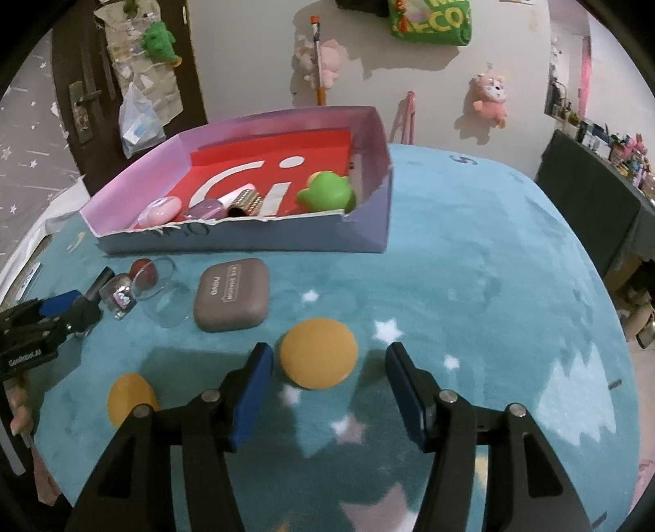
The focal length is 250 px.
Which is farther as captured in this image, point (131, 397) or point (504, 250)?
point (504, 250)

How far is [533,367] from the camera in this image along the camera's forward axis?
0.109m

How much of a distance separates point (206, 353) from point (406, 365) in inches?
4.48

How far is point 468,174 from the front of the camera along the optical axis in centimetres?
27.0

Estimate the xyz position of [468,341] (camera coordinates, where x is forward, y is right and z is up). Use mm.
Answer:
(128, 82, -34)

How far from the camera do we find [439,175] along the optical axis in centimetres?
26.3

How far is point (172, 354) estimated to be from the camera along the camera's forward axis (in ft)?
0.444

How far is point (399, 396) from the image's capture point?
0.306 ft

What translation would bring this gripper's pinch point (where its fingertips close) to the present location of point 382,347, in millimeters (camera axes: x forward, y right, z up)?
(3, 29, 2)

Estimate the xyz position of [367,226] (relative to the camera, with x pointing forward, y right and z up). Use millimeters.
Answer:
(158, 25, 37)

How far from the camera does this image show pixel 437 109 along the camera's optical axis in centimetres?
85.3

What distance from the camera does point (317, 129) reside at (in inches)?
11.74

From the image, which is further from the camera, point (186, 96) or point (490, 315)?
point (186, 96)

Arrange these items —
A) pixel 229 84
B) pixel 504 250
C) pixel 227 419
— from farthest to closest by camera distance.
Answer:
pixel 229 84 > pixel 504 250 > pixel 227 419

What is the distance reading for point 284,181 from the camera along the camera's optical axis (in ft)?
0.870

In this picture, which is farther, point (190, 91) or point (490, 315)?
point (190, 91)

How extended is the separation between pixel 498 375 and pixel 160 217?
0.311 meters

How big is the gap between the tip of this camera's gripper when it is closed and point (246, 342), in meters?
0.051

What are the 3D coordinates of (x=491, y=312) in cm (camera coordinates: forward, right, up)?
(13.9, 10.6, -1.9)

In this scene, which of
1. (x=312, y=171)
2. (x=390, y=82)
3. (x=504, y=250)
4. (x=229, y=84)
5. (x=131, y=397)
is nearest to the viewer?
(x=131, y=397)

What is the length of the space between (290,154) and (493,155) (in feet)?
3.832

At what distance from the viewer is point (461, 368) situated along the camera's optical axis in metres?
0.118

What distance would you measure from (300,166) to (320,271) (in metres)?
0.181

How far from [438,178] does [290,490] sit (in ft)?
1.042

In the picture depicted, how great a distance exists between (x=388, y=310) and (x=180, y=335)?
0.448 ft

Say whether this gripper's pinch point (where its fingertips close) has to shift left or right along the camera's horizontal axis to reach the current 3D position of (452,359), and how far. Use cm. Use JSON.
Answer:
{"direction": "right", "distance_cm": 6.8}

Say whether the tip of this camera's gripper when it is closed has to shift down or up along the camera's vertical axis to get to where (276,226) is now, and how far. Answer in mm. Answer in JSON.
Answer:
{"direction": "up", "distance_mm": 74}
